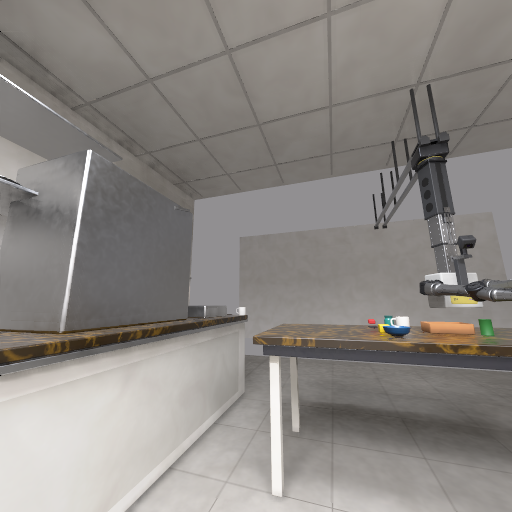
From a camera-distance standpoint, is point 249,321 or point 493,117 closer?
point 493,117

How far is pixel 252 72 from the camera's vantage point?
223.1 centimetres

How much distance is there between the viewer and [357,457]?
159.1cm

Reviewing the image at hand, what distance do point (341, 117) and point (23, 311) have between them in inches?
132.53

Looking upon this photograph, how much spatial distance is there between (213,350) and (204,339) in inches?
8.11

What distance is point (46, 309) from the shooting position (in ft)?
3.851

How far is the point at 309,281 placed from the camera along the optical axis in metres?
6.873

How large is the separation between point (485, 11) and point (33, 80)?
399.8 cm

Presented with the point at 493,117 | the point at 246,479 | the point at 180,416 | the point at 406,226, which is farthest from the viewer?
the point at 406,226

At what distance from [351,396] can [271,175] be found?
11.171ft

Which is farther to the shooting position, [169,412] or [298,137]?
[298,137]

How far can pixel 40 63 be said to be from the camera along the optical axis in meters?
2.133

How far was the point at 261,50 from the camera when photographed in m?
2.038

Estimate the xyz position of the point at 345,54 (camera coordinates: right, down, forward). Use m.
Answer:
(0.802, -1.805, 2.076)

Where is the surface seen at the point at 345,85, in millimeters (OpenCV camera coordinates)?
(916, -1745, 2372)

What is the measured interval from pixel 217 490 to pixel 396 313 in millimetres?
6101

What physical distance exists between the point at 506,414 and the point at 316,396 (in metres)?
1.734

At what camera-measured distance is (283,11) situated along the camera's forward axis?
1766 millimetres

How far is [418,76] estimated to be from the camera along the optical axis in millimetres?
2283

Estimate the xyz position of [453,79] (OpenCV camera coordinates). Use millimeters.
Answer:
(1974, -1764, 2316)

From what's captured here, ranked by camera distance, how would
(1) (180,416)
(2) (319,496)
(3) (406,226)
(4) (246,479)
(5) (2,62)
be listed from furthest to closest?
(3) (406,226), (5) (2,62), (1) (180,416), (4) (246,479), (2) (319,496)

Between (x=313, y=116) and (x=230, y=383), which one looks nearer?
(x=230, y=383)

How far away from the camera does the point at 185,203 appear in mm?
4637
